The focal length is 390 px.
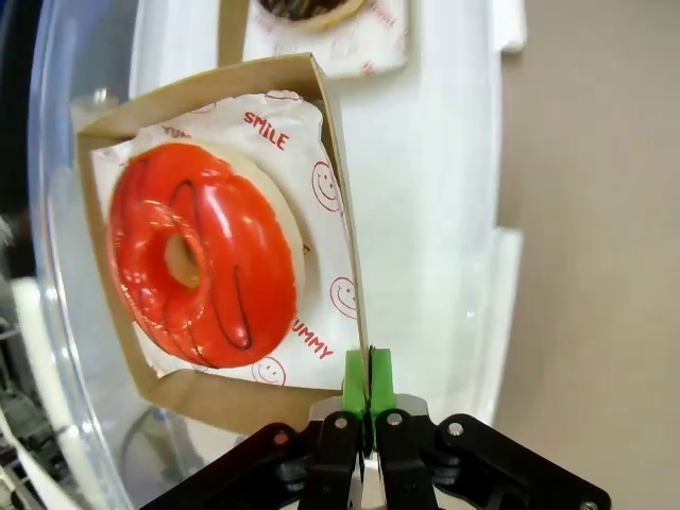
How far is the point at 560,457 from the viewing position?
228 mm

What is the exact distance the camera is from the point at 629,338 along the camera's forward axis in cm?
19.5

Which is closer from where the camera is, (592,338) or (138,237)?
(138,237)

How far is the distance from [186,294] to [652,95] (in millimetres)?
270

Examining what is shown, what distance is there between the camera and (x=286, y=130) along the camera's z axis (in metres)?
0.123

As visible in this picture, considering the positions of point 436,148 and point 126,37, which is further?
point 126,37

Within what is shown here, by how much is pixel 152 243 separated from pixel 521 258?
198 millimetres

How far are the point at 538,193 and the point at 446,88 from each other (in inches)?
3.23

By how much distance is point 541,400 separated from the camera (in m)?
0.227

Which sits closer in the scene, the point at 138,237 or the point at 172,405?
the point at 138,237

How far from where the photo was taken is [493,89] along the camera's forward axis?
0.190 meters

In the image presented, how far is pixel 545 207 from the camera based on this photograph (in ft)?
0.668

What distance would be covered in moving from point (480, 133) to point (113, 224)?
0.194 m

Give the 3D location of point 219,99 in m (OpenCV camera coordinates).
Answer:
(-0.044, -0.059, 0.128)

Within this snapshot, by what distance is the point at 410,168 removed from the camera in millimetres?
228

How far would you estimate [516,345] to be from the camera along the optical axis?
0.745 ft

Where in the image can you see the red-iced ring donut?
(201, 256)

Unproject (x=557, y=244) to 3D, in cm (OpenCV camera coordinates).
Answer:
(13.0, -1.0, 20.5)
